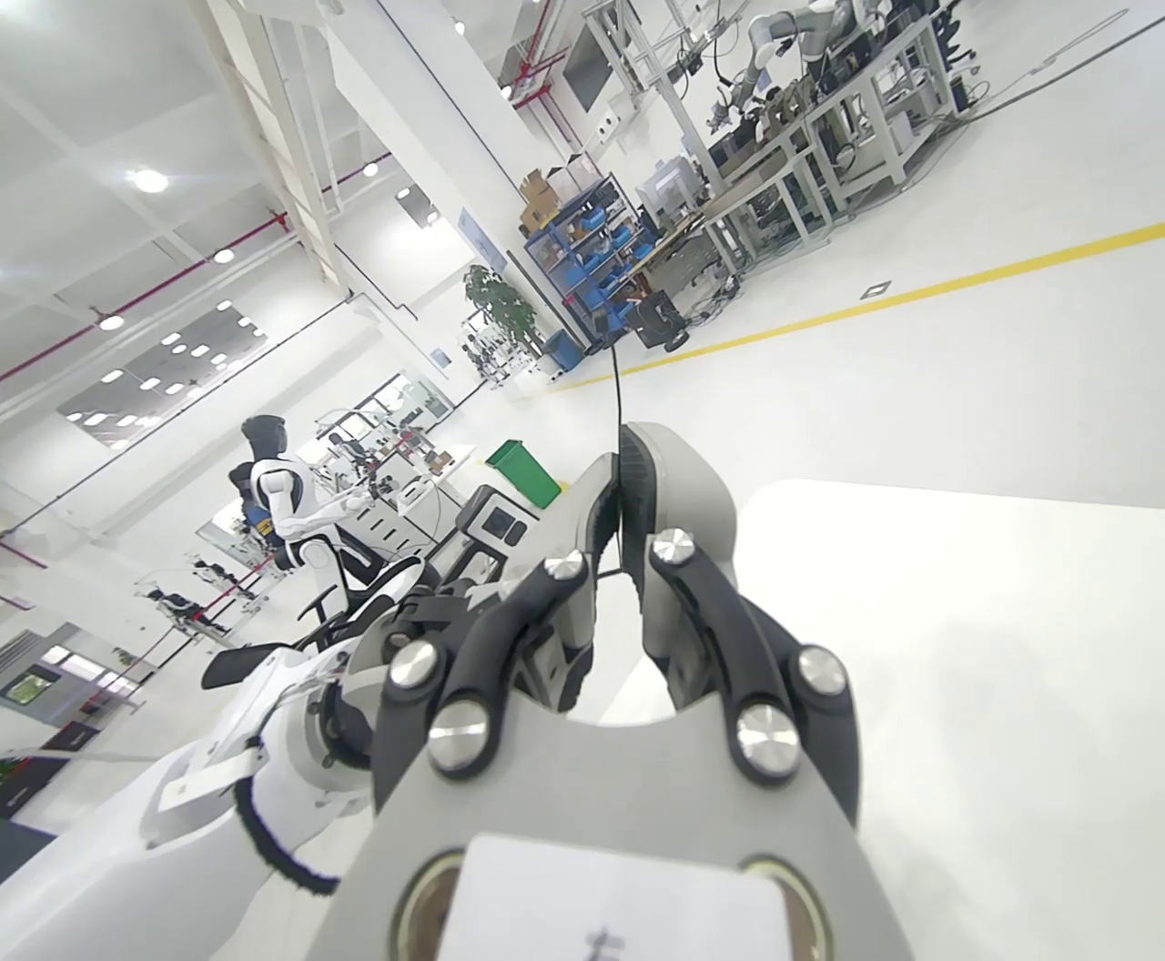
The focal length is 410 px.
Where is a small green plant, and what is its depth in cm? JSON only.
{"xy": [487, 291], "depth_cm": 515.8}
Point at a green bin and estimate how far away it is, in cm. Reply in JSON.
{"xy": [511, 459], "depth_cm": 252.8}
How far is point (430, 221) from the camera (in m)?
6.72
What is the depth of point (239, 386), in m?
5.91
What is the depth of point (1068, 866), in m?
0.19
